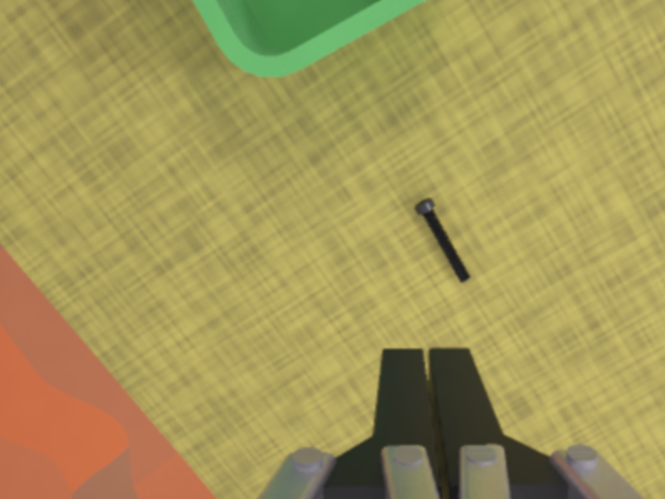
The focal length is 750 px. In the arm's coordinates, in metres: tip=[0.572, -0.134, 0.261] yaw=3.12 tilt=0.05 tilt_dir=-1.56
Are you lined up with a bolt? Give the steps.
Bolt: at (443, 238)
Where the gripper would land: (398, 186)
Error right in the picture: about 0.020 m
Error up in the picture: about -0.023 m
Picture right, in the arm's axes = (cos(yaw), sin(yaw)) = (cos(3.12), sin(3.12)) = (-1.000, 0.022)
Picture up, in the arm's axes = (-sin(yaw), cos(yaw)) = (-0.022, -1.000)
Move = error right * picture right + error up * picture up = 0.020 * (-1.000, 0.022) + (-0.023) * (-0.022, -1.000) = (-0.019, 0.023) m
Target = tip + move = (0.572, -0.134) + (-0.019, 0.023) = (0.553, -0.111) m
Distance to move = sqrt((-0.019)^2 + 0.023^2) = 0.030 m
Lined up (within 0.02 m)? 0.030 >= 0.02, so no
